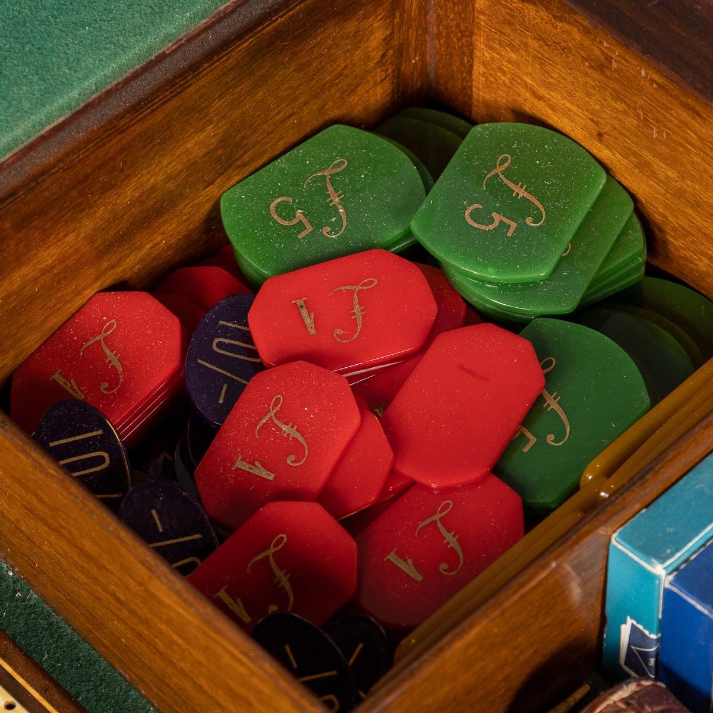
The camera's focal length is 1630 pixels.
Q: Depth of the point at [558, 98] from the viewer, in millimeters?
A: 354 millimeters
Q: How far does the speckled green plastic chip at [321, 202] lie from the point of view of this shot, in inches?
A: 13.8 inches
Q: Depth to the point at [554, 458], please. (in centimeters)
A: 31.9 centimeters
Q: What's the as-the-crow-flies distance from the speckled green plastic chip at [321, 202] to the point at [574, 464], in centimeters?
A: 8.2 centimeters
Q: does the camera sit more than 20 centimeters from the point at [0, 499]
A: yes
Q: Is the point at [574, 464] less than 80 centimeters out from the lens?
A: yes
